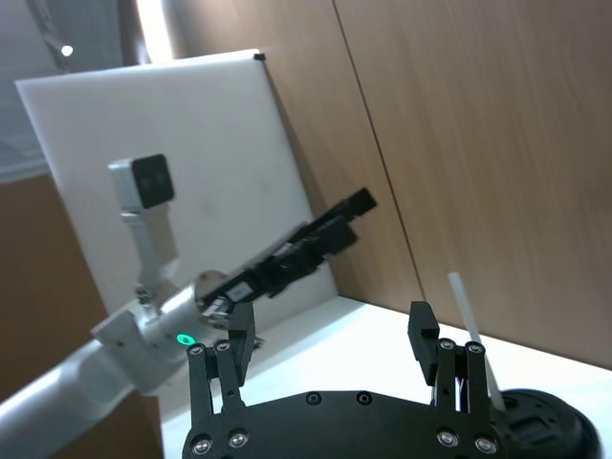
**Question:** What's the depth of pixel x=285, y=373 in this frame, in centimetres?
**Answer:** approximately 70.2 cm

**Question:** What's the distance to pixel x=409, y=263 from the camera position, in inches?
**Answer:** approximately 28.3 in

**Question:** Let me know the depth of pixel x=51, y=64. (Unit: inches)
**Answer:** approximately 93.9 in

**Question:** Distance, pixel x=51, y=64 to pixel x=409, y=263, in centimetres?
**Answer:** approximately 272.7 cm

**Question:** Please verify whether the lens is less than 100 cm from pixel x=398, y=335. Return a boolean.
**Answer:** true

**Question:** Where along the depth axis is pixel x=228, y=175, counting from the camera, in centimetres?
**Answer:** approximately 89.1 cm

